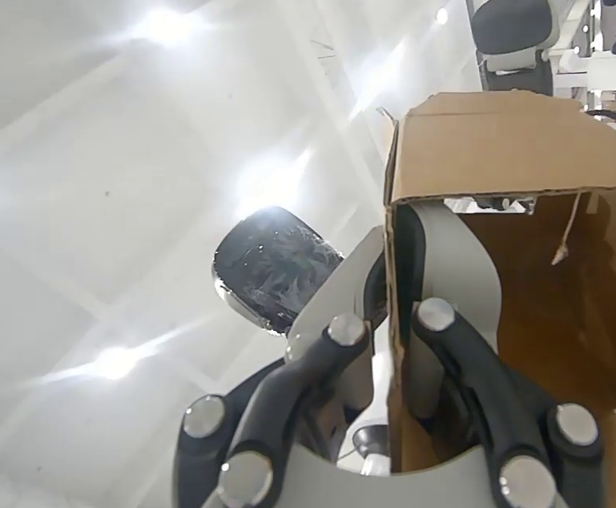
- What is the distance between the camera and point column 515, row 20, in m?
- About 0.22 meters
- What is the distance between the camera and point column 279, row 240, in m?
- About 0.58 meters
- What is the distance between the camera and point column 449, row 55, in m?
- About 4.57 meters
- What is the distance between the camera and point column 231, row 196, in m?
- About 3.56 meters
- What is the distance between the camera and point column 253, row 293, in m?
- About 0.54 meters
